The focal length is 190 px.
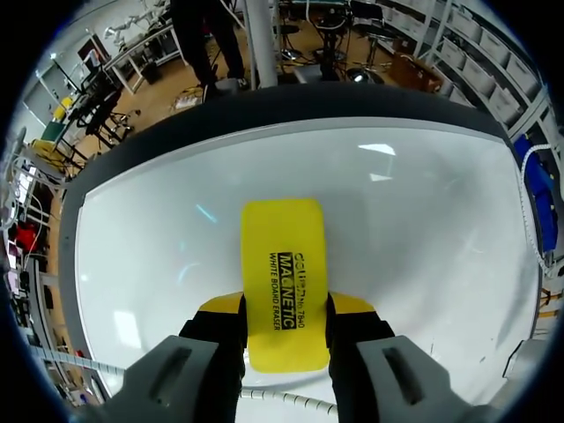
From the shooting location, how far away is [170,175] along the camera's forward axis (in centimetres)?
15.7

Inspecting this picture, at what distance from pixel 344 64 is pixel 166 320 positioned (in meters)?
2.055

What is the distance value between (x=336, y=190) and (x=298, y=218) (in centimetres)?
6.0

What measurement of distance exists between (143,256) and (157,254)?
0.021 metres

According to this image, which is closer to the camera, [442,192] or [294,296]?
[294,296]

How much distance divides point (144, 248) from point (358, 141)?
22.8 cm

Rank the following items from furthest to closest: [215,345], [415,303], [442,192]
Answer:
[442,192] > [415,303] > [215,345]

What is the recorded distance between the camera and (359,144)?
15.4 cm

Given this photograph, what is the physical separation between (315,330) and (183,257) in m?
0.114

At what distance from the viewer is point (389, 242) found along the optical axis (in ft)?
0.420

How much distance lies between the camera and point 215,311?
7.6 cm

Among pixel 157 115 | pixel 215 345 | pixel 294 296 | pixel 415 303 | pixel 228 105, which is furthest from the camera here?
pixel 157 115

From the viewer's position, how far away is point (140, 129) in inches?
50.21

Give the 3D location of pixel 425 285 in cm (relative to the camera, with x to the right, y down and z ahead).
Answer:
(11.5, 5.8, 11.5)

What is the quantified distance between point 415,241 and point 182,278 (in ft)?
0.636

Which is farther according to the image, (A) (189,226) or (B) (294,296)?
(A) (189,226)

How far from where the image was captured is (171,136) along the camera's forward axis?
178 mm

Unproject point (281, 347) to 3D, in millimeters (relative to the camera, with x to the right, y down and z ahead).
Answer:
(-3, 72, 83)

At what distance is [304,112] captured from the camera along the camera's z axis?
0.572ft

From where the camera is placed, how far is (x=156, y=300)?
0.123 metres

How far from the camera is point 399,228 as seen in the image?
13.1cm

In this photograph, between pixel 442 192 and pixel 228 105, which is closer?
pixel 442 192

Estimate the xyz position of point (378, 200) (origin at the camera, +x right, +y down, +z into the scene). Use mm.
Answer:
(75, -12, 138)
